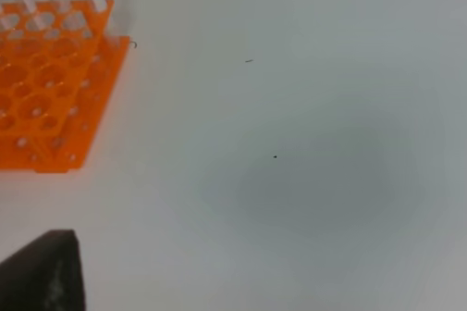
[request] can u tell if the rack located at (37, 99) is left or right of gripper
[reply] left
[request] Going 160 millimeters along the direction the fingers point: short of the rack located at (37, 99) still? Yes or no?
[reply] yes
